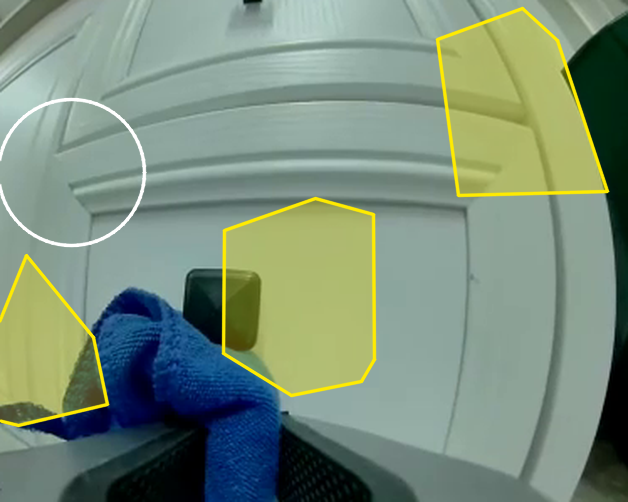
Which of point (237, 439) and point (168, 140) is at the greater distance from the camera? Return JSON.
{"estimate": "point (168, 140)"}
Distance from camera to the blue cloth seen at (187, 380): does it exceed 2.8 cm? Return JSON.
{"estimate": true}
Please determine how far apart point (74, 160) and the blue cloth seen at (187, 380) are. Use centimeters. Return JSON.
{"estimate_cm": 15.8}
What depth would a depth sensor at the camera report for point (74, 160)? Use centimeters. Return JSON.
{"estimate_cm": 11.3}
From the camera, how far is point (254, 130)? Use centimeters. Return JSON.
{"estimate_cm": 11.3}
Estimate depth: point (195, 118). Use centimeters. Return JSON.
{"estimate_cm": 11.6}
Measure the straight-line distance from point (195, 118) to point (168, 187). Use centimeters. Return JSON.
{"estimate_cm": 4.0}
